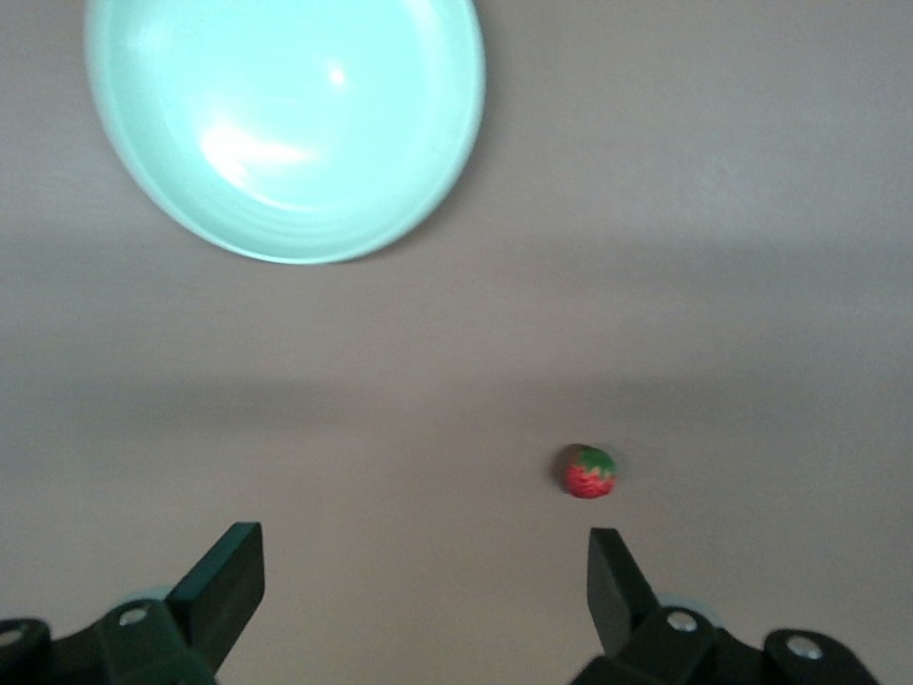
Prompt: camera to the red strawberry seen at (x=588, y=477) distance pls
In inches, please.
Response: Its depth is about 13.8 inches.

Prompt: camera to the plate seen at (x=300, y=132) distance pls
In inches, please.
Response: Its depth is about 12.2 inches.

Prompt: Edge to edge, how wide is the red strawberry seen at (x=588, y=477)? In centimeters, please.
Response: About 3.1 centimeters, judging by the image.

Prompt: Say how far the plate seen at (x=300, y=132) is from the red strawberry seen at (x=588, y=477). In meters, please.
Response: Around 0.270 meters.

